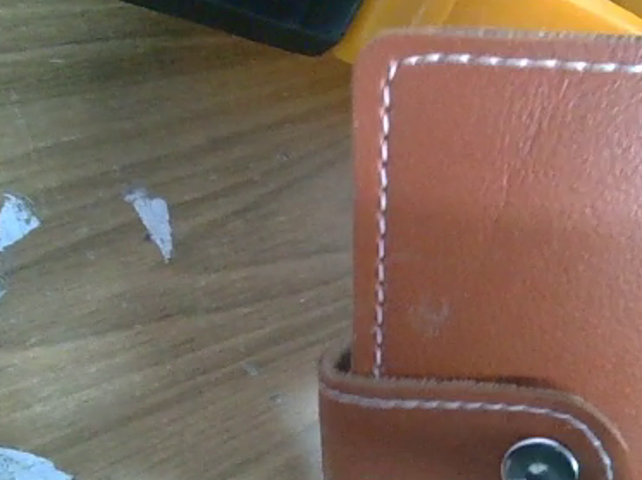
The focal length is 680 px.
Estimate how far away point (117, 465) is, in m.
0.124
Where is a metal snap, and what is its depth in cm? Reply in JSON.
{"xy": [537, 465], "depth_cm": 8.7}
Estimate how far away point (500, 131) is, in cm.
7.5
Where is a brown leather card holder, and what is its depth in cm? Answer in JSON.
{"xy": [625, 243], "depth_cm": 8.0}
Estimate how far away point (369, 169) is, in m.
0.077
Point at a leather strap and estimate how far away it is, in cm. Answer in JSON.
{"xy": [408, 444], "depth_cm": 8.9}
